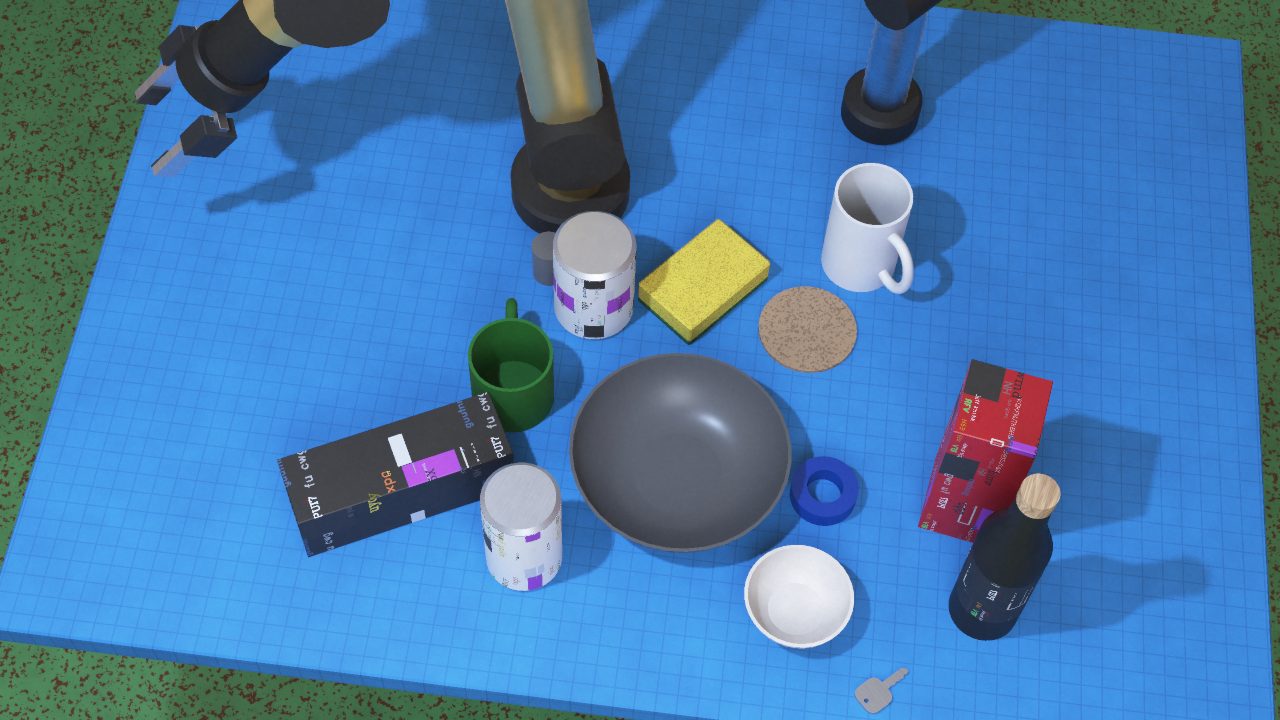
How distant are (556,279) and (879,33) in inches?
15.05

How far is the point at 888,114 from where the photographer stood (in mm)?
1833

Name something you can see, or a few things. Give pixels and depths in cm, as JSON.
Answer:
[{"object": "coaster", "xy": [807, 329], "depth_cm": 174.6}, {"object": "sponge", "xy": [703, 281], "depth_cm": 173.7}]

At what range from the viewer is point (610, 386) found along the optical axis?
1.668 m

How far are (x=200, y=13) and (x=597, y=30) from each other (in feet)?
1.328

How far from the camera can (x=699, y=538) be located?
5.326ft

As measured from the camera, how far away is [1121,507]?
1669 mm

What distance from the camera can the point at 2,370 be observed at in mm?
2704

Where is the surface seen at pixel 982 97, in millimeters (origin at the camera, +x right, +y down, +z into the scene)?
(345, -264, 1891)

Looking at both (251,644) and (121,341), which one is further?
(121,341)

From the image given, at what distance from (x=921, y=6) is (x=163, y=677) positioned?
139.9cm

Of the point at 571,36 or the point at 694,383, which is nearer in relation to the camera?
the point at 571,36

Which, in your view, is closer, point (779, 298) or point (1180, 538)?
point (1180, 538)

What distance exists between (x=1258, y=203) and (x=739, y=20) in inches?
51.41

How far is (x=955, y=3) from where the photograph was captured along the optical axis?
309.3 centimetres

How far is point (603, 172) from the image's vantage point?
1.715 meters

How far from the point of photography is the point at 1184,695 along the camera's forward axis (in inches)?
62.33

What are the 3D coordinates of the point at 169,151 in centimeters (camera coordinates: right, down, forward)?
(-39.9, -17.7, 159.6)
